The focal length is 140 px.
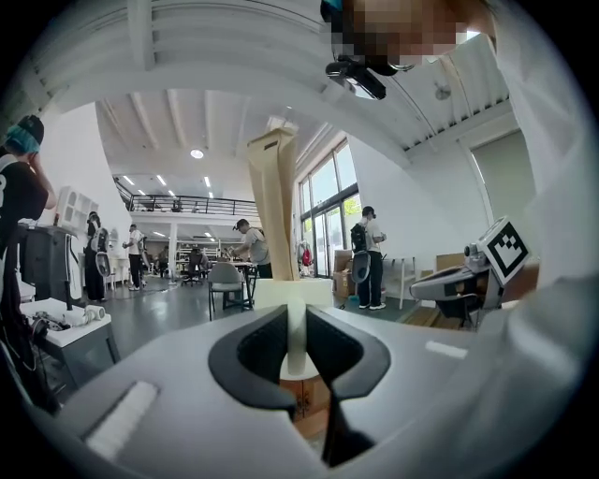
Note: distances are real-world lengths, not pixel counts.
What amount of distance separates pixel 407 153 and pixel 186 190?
10248 mm

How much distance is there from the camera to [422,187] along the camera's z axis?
1932mm

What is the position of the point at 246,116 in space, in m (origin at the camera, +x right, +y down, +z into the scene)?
(-1.889, -4.701, 4.332)

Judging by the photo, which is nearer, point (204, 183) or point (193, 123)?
point (193, 123)

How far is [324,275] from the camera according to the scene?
4934 millimetres

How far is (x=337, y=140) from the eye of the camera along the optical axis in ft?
14.015

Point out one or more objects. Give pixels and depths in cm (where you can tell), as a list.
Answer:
- cup (292, 296)
- tube (273, 200)
- chair (226, 282): 166.9 cm

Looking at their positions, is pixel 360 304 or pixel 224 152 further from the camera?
pixel 224 152

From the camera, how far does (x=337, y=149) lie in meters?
4.465

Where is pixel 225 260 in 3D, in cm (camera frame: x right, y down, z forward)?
(-122.4, 41.2, 229.8)

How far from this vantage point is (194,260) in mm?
3756

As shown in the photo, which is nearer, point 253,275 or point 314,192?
point 253,275

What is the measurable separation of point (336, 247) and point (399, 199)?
2460 millimetres

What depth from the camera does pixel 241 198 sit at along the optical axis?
6.874m

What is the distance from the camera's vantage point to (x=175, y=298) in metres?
2.236

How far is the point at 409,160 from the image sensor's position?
201.8cm

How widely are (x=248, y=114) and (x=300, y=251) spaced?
226.40 inches

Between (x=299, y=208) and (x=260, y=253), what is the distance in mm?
4826
